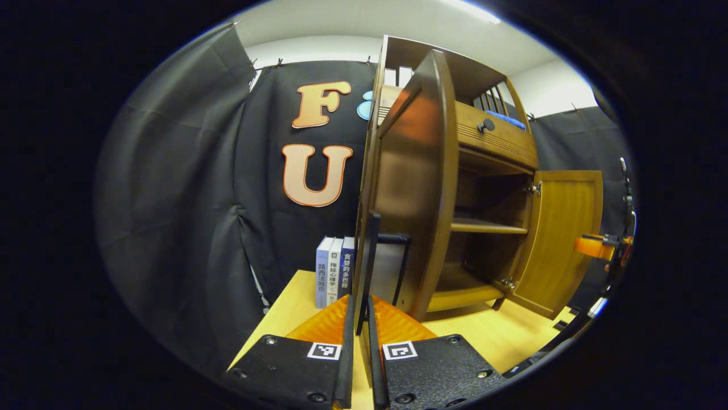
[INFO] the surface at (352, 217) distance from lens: 79 cm.
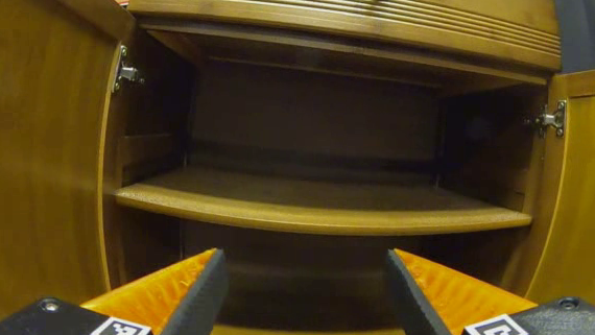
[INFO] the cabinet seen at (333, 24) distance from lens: 30 cm.
